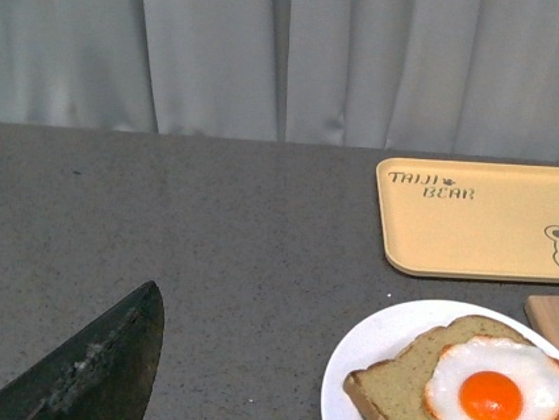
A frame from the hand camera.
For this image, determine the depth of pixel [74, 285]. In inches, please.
Around 20.2in.
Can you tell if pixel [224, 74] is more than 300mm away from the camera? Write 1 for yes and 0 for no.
1
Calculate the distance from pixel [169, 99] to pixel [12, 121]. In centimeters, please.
~24.9cm
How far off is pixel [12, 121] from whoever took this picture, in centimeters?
It's 81.2cm away.
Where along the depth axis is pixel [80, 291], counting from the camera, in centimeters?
I'd estimate 50.5cm.
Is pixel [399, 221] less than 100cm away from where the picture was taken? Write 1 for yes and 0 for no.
1
